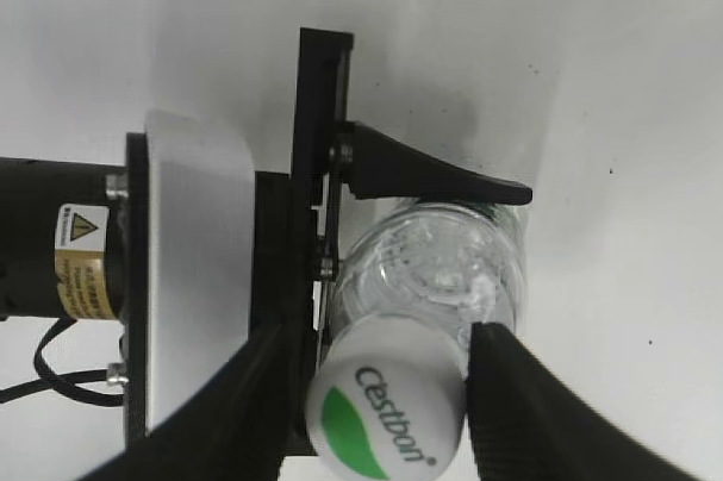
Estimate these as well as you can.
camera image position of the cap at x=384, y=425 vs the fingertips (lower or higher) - lower
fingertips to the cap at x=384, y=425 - 0.6 inches
